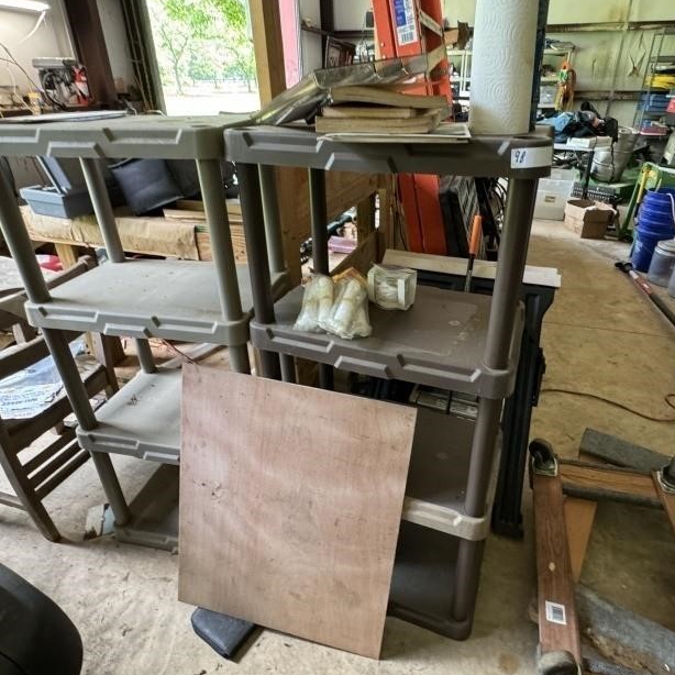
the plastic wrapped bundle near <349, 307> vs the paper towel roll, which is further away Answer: The plastic wrapped bundle.
